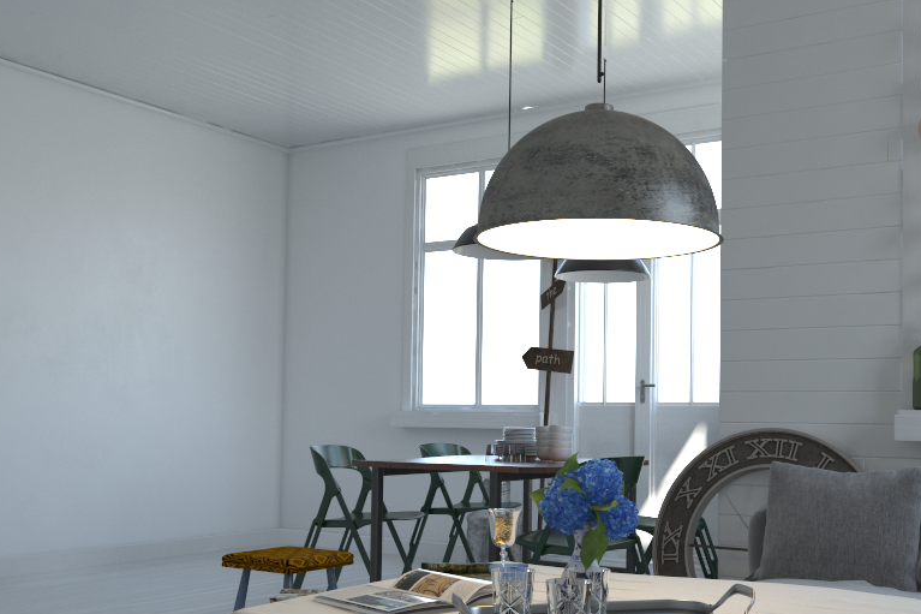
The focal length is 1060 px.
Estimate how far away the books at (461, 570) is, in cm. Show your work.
Endpoints: (421, 568), (490, 568)
Real size: about 18.8 cm
Size in pixels = 490 - 421 = 69 px
Depth = focal length * real size / size in pixels = 1060 * 18.8 / 69 = 288.8 cm
